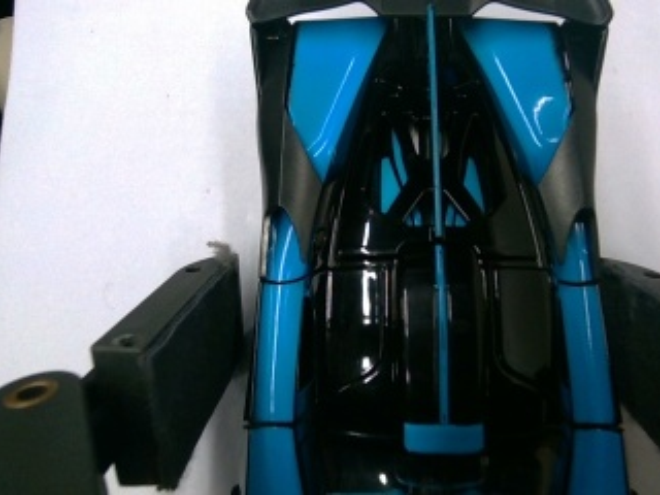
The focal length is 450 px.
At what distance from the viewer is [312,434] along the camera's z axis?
0.066 m

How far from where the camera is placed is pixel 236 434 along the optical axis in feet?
0.282

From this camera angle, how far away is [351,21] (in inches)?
3.02

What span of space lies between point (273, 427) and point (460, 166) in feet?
0.157

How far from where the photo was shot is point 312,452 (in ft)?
0.215

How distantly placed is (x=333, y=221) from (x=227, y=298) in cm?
2.7

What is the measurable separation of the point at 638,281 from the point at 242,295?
0.072 m

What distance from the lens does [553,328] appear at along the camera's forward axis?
0.064 m

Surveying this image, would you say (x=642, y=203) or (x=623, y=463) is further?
(x=642, y=203)

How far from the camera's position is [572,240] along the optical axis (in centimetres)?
6.7

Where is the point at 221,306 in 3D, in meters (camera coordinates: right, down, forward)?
(-0.019, 0.010, 0.082)

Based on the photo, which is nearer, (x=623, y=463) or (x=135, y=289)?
(x=623, y=463)

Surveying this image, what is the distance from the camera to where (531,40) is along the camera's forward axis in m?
0.077

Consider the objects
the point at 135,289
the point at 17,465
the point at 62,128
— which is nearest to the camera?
the point at 17,465

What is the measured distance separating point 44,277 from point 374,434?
0.296ft

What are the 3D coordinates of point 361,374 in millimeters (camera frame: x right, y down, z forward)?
(5, 18, 63)

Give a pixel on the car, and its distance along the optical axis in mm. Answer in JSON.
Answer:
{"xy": [427, 207], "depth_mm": 66}

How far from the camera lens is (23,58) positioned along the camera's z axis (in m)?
0.127
